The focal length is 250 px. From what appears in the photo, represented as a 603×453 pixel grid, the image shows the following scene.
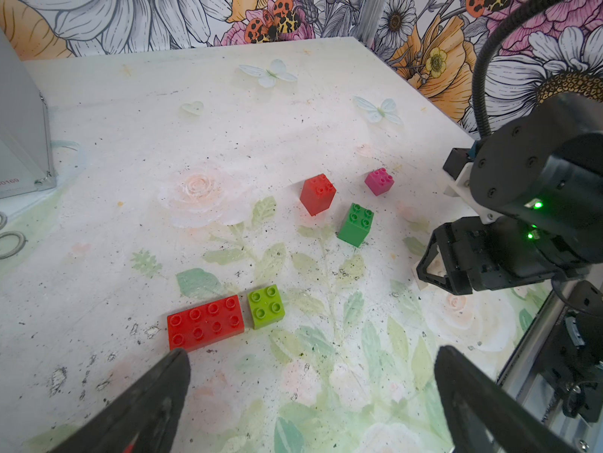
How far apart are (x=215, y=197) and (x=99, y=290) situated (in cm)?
14.7

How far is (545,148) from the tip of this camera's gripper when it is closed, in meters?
0.16

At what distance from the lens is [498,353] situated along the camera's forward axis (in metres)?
0.29

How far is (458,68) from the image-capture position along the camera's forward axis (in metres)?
0.58

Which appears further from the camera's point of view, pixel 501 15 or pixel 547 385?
pixel 501 15

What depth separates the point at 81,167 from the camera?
32.4 cm

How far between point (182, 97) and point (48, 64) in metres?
0.20

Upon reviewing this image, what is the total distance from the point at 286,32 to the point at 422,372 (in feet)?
2.36

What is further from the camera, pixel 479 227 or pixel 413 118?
pixel 413 118

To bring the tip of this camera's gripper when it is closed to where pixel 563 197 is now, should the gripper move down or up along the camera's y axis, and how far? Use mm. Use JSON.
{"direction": "up", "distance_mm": 62}

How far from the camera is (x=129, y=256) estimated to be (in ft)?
0.91

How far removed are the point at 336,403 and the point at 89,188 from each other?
1.150 feet

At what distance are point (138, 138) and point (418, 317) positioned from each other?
430mm

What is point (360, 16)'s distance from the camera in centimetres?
70.8

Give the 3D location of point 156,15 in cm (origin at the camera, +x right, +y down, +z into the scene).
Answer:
(-26.3, -36.3, 47.0)

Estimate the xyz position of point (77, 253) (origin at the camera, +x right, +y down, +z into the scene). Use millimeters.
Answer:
(-225, 25, 271)

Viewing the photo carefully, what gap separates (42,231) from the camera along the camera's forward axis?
27.6cm

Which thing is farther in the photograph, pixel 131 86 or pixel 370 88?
pixel 370 88

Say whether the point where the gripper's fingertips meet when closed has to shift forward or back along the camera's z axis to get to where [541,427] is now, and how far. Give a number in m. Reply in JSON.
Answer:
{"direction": "back", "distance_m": 0.038}

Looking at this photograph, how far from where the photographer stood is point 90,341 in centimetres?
23.5

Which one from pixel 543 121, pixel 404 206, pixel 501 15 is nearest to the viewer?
pixel 543 121

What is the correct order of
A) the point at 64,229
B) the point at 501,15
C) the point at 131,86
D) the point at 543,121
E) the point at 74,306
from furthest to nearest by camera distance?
the point at 501,15 > the point at 131,86 > the point at 64,229 > the point at 74,306 > the point at 543,121

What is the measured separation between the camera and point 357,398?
245mm

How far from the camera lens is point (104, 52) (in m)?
0.47

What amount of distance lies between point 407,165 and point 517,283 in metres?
0.27

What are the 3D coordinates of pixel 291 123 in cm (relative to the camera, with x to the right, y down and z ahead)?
(-1.6, -17.1, 44.5)

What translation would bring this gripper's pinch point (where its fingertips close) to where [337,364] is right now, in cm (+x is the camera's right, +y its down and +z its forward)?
(3.1, 8.2, 16.1)
